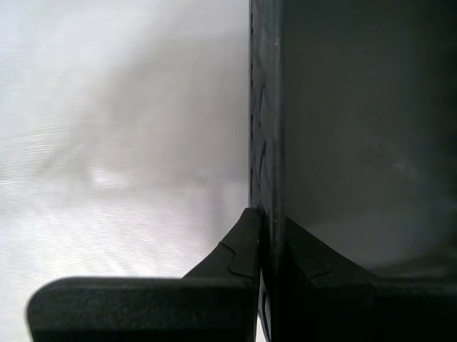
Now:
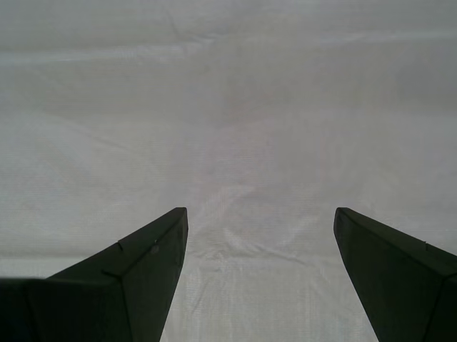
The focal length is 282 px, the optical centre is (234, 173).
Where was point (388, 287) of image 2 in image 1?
on the gripper
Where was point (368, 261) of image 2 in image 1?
on the gripper
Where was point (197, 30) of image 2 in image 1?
out of view
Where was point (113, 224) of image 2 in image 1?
out of view
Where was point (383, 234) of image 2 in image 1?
on the gripper
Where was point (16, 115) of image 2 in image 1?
out of view
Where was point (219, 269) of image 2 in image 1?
out of view
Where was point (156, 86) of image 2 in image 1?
out of view
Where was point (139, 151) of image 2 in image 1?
out of view
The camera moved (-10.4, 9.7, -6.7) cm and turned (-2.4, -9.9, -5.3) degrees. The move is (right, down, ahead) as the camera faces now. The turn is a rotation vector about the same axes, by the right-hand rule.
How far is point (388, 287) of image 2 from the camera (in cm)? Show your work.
Same point in image 1: it moves with the camera, so can't triangulate
Depth ≈ 7.4 cm
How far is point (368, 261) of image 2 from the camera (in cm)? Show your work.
Same point in image 1: it moves with the camera, so can't triangulate
Depth ≈ 8.3 cm
